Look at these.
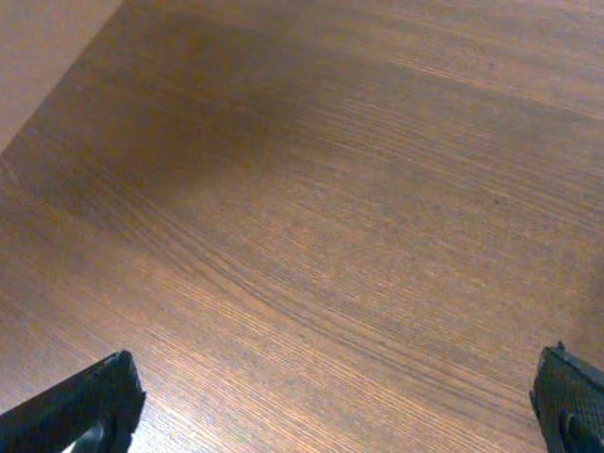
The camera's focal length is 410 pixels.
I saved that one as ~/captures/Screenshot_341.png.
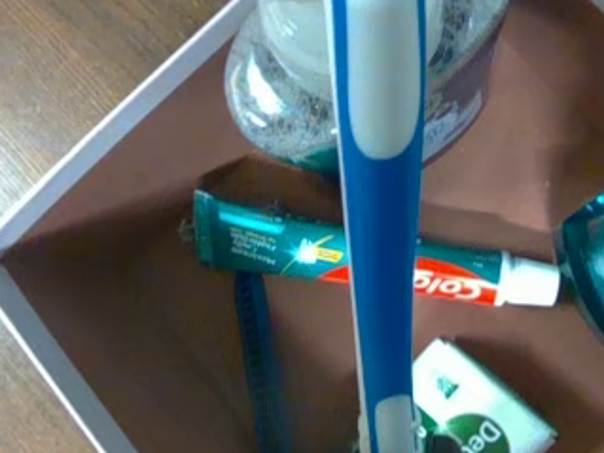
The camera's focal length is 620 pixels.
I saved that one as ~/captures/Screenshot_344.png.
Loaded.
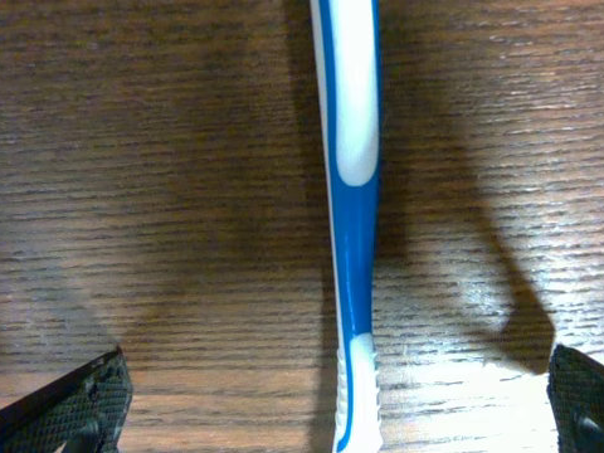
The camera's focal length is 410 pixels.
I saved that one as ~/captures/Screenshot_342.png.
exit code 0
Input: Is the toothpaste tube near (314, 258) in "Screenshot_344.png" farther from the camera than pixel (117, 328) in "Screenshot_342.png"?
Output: Yep
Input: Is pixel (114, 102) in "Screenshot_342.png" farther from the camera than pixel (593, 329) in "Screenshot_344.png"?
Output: Nope
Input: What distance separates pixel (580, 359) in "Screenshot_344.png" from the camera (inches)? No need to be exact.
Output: 9 inches
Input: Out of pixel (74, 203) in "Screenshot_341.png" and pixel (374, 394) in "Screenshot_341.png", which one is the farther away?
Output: Pixel (74, 203) in "Screenshot_341.png"
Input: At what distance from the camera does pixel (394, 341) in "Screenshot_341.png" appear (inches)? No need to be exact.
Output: 12 inches
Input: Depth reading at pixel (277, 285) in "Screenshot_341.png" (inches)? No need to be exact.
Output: 14 inches
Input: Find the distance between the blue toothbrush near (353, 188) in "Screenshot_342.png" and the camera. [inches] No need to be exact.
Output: 3 inches
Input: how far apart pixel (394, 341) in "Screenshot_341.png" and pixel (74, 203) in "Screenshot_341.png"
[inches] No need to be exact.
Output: 14 inches
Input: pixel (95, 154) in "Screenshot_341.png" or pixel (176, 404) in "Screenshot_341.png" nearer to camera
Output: Pixel (176, 404) in "Screenshot_341.png"
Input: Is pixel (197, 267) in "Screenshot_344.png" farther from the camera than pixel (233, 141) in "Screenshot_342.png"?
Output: Yep
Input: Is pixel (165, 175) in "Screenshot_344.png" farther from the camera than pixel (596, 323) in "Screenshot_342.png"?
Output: Yep
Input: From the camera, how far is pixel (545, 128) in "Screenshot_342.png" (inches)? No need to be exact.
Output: 3 inches
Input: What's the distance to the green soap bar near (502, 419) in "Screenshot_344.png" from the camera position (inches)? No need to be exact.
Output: 8 inches
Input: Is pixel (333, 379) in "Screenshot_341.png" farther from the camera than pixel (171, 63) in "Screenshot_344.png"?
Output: Yep
